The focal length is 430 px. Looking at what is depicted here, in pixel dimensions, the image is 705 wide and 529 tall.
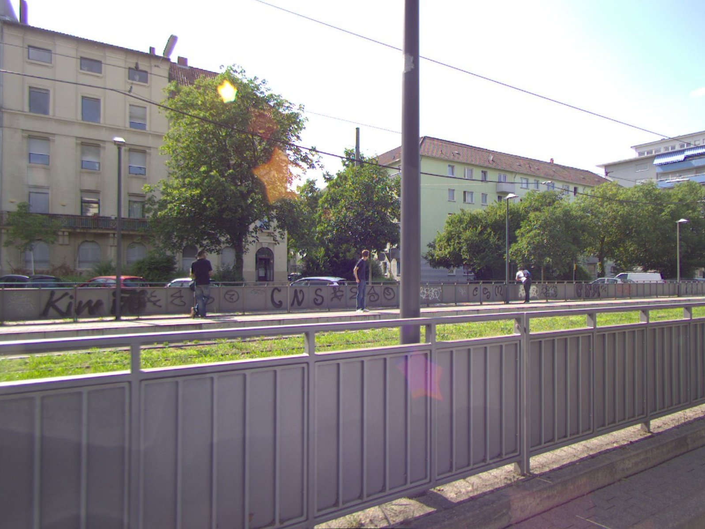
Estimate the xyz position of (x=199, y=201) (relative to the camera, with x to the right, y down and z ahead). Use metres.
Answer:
(-8.20, -3.27, 23.65)

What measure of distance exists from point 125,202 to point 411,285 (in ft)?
122

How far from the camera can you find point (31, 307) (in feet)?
35.5

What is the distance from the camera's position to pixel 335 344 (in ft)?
29.3

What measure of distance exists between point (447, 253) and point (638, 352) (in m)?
36.9

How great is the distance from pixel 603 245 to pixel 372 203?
103 feet

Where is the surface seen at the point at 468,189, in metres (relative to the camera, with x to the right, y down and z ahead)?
(14.34, -8.84, 53.02)

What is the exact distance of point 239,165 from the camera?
22.5m

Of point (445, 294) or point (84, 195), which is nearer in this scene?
point (445, 294)

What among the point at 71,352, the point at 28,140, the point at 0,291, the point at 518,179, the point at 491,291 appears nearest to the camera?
the point at 71,352

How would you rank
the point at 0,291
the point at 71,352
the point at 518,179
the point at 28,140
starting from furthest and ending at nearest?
the point at 518,179
the point at 28,140
the point at 0,291
the point at 71,352

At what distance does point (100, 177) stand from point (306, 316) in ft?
95.8

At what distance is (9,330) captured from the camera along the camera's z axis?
28.4 feet

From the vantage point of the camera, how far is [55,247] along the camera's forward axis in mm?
32025

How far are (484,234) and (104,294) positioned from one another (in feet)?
104

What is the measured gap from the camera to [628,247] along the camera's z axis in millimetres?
46914

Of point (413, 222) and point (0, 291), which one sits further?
point (0, 291)

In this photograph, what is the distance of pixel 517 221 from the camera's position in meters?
38.2

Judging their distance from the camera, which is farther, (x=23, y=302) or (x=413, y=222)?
(x=23, y=302)

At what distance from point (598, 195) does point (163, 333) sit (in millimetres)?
44110

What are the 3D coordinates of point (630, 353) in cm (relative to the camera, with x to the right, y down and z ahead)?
(213, 65, 325)

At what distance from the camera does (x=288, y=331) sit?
11.0 metres

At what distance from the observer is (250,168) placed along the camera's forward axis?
74.1ft
